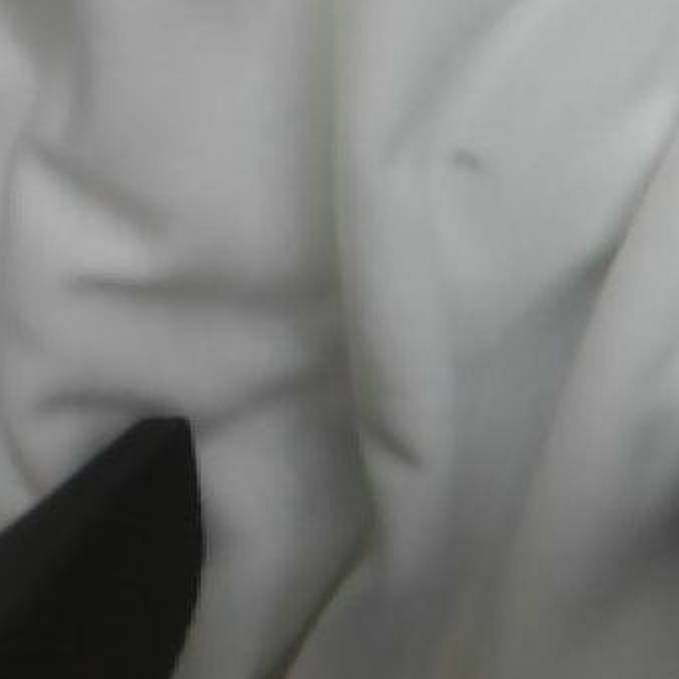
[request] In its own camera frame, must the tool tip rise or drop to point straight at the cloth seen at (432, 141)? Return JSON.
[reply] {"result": "up"}
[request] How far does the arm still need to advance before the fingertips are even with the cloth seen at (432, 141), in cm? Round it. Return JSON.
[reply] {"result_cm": 1}
